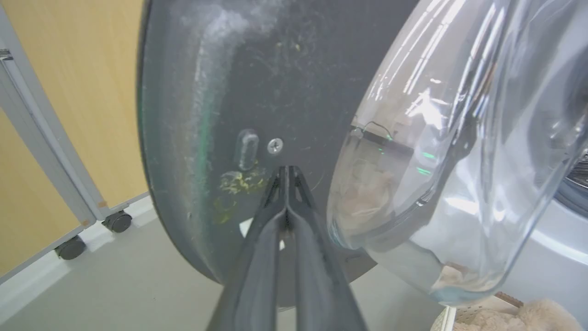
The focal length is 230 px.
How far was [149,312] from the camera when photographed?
1.700 feet

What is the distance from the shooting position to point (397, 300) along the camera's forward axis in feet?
1.743

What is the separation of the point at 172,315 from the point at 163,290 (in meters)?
0.073

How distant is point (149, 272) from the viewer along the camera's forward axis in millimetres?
589

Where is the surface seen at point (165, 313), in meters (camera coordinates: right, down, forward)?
(-0.296, 0.364, 0.515)

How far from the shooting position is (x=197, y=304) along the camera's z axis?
52.7 cm

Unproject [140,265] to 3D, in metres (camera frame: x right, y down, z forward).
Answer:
(-0.409, 0.288, 0.597)

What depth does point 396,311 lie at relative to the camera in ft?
1.678

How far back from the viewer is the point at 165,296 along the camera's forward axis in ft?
1.796

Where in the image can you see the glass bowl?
(459, 161)

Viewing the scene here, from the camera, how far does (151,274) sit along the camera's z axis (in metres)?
0.586

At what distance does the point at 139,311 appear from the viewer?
51.9cm
